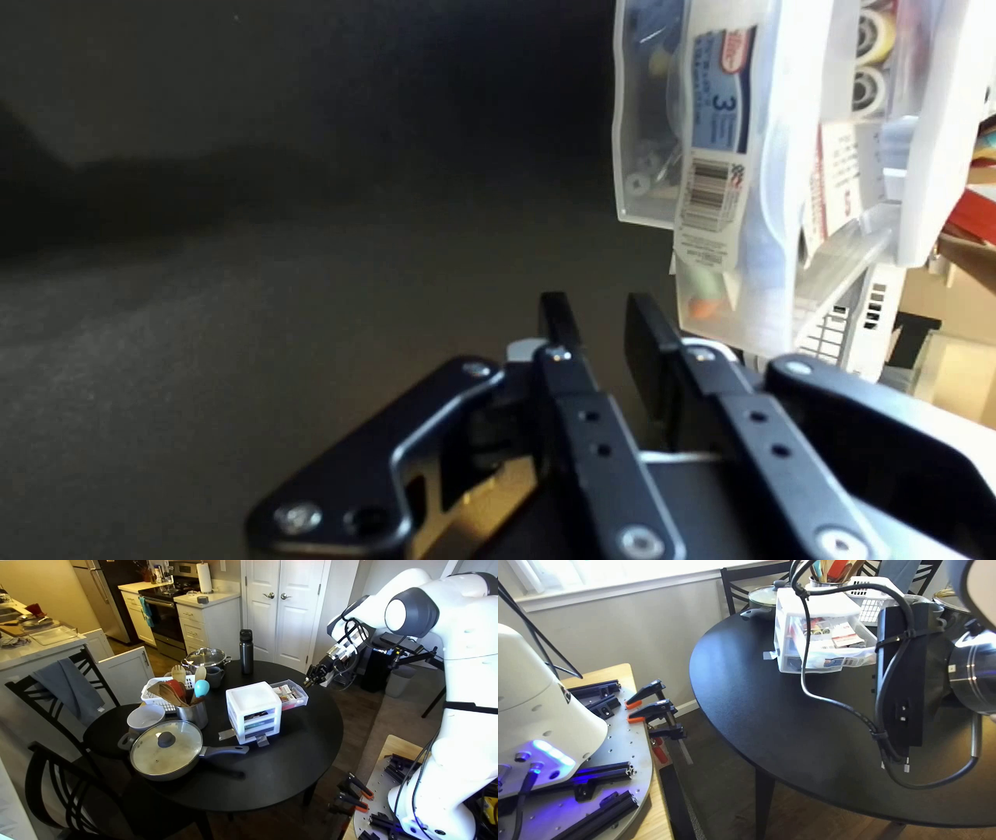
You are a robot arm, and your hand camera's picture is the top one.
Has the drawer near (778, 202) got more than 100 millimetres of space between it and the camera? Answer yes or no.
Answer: yes
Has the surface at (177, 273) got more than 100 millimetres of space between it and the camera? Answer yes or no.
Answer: yes
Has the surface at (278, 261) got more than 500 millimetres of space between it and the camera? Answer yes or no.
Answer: no
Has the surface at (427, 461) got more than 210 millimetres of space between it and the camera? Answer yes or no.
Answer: no
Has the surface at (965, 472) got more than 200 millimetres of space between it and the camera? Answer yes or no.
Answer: no
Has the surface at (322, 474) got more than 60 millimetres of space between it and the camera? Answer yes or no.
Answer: yes
